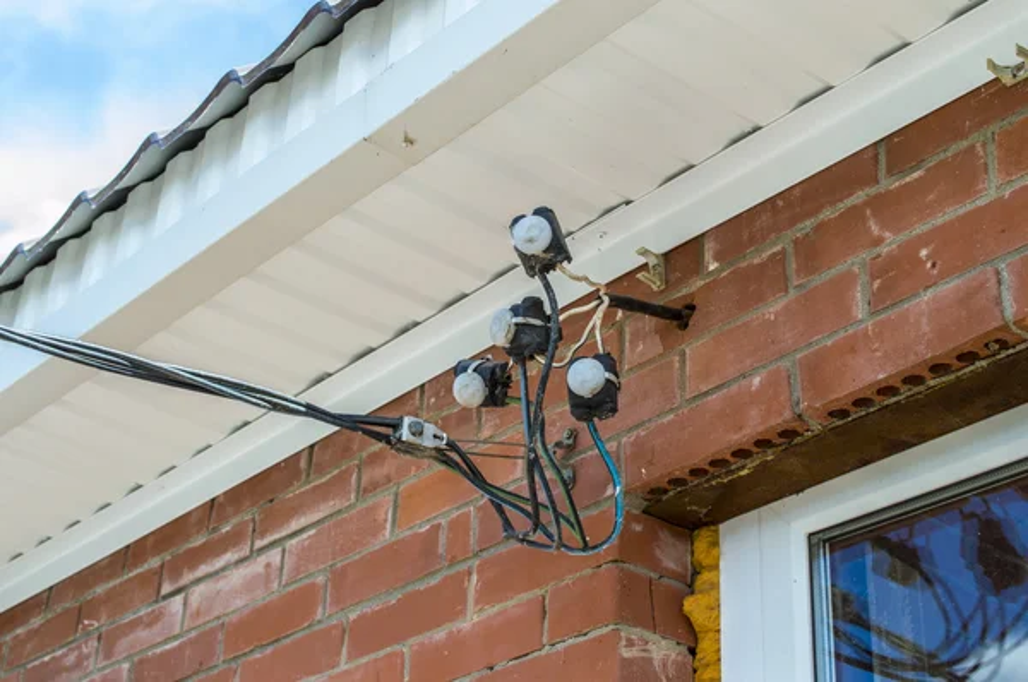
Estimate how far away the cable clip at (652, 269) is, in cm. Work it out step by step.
Edge pixels: (652, 250), (652, 290)
Real size ≈ 6.1 cm
Apparent size = 290 − 250 = 40 px
Focal length ≈ 1550 px
Distance from the camera = focal length × real size ÷ apparent size = 1550 × 6.1 ÷ 40 = 236.4 cm
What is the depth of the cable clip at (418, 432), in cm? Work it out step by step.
Edge pixels: (398, 426), (448, 442)
Real size ≈ 7.2 cm
Apparent size = √((448 − 398)² + (442 − 426)²) = 52 px
Distance from the camera = focal length × real size ÷ apparent size = 1550 × 7.2 ÷ 52 = 214.6 cm
